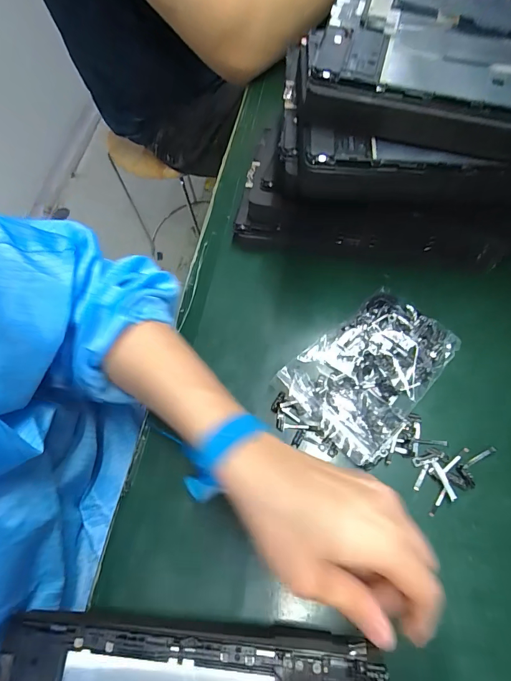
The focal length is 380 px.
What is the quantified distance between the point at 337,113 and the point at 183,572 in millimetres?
340

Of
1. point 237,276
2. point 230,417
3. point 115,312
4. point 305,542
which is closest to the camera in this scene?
point 305,542

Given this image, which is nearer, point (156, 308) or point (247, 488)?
point (247, 488)

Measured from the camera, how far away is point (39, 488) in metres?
0.275

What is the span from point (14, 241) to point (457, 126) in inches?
11.46

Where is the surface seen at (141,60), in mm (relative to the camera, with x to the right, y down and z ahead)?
(-176, -432, 579)

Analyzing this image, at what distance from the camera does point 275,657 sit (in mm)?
234

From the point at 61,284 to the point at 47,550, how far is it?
0.198 meters

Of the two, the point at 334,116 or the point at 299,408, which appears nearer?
the point at 334,116

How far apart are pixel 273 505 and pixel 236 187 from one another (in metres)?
0.334

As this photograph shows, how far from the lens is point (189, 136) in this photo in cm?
72.1

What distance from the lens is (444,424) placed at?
0.308 meters

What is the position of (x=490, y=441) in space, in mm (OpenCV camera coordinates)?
(187, 81, 300)

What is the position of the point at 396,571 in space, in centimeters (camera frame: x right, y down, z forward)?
(7.1, 11.6, 18.9)

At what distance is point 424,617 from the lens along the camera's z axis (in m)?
0.202

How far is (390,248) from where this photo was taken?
0.356 meters

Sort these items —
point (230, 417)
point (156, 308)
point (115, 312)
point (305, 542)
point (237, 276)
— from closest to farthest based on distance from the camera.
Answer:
point (305, 542)
point (230, 417)
point (115, 312)
point (156, 308)
point (237, 276)

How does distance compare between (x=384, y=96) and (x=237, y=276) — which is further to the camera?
(x=237, y=276)

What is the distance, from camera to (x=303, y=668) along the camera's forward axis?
232 millimetres

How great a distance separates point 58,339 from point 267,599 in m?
0.230

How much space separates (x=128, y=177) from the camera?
1.319 meters

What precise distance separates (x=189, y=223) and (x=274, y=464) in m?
1.313

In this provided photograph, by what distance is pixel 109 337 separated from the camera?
0.898 feet
